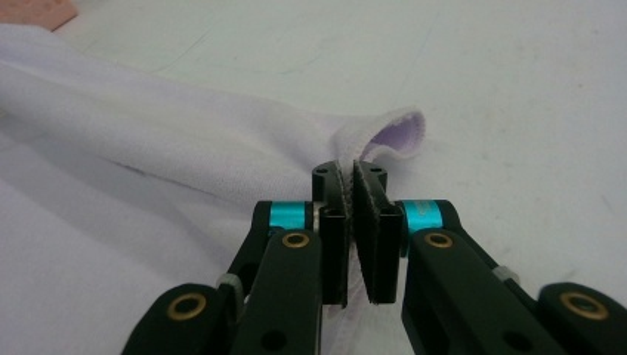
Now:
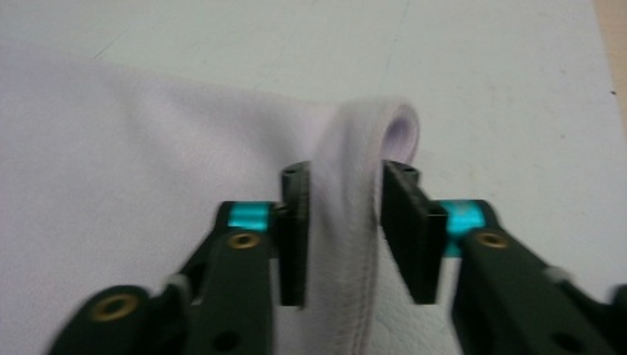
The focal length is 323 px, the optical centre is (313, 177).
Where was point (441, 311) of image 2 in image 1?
hidden
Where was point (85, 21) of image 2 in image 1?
[188, 17]
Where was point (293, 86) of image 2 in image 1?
[346, 55]
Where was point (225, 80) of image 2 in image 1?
[293, 53]
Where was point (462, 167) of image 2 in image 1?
[480, 111]
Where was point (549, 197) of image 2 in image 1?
[554, 132]
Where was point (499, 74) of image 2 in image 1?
[529, 37]
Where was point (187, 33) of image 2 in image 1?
[264, 20]
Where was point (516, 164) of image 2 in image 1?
[530, 108]
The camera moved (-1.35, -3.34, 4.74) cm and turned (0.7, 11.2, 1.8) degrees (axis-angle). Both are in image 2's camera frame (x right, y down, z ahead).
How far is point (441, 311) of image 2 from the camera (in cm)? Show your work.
In image 1: hidden, so can't triangulate
Depth by eye ≈ 11.6 cm
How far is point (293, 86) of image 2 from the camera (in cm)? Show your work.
In image 1: (346, 55)
Lens distortion: small
Without the rotation = (346, 55) rotated by (-0.7, -11.2, -1.8) degrees = (279, 59)
Shift in y = 59 - 86 = -27 px
Pixels from centre = 59 - 177 = -118 px
Depth = (focal length * move down - pixels from centre * move ahead) / shift = (323 * (-3.34) - (-118) * 4.74) / (-27) = (-1078.82 - (-559.32)) / (-27) = -519.5 / (-27) = 19.2 cm
